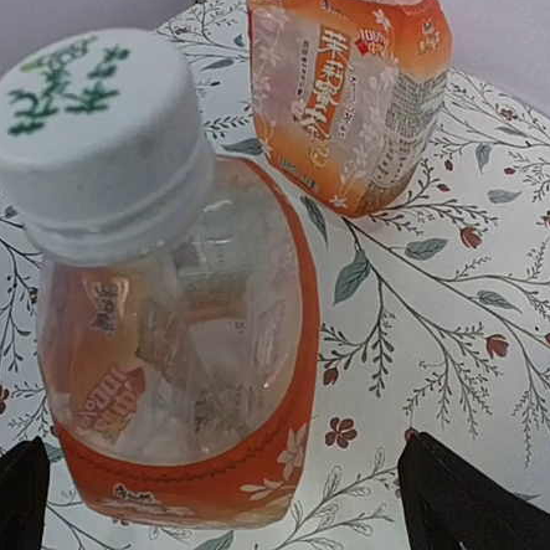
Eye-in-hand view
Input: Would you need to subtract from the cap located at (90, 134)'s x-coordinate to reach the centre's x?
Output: no
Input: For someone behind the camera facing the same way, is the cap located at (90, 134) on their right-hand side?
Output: no
